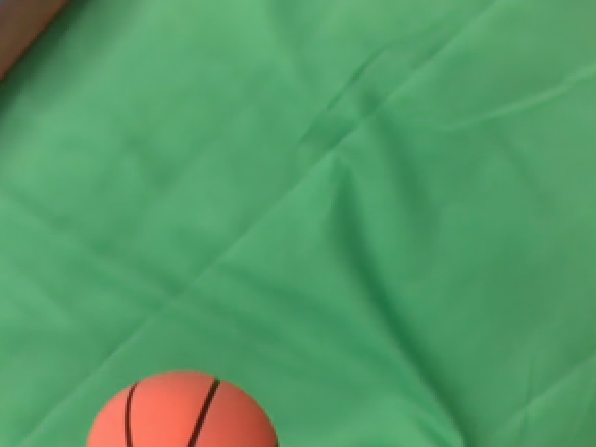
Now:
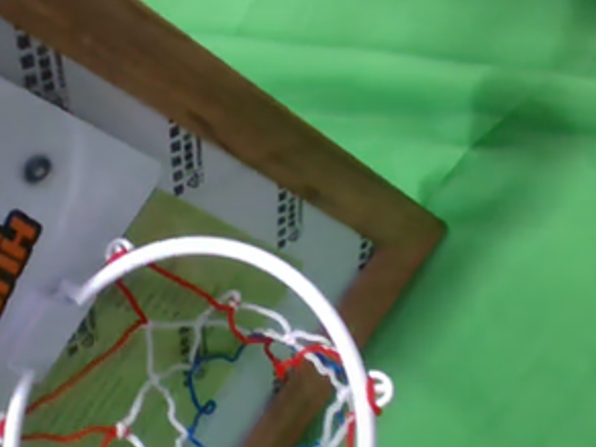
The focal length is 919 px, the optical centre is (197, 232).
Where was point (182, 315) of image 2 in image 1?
out of view
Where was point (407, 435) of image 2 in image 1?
[64, 145]
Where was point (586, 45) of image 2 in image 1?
out of view
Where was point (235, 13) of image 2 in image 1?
out of view
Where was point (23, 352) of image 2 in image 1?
out of view
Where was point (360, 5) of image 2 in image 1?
out of view
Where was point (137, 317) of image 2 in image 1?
out of view
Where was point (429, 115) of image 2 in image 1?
out of view
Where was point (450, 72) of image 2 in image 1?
out of view
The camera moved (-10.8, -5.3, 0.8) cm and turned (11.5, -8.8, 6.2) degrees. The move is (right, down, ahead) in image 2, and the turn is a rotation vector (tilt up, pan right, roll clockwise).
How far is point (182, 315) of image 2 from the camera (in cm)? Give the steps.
Match in image 1: out of view, so can't triangulate
Estimated depth ≈ 40.8 cm
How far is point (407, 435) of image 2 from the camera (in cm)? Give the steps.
Match in image 1: (64, 145)
Lens distortion: small
Corrected for the turn = (64, 145) rotated by (-11.5, 8.8, -6.2) degrees = (208, 337)
Shift in x = 208 - 407 = -199 px
Pixels from centre = 208 - 197 = 11 px
Depth = (focal length × move right - pixels from centre × move ahead) / shift = (919 × (-10.8) - 11 × 0.8) / (-199) = (-9925.2 - 8.8) / (-199) = -9934 / (-199) = 49.9 cm
